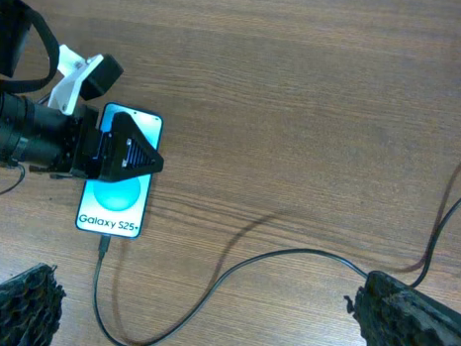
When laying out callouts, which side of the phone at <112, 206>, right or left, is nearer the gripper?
right

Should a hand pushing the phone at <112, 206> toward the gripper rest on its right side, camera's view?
no

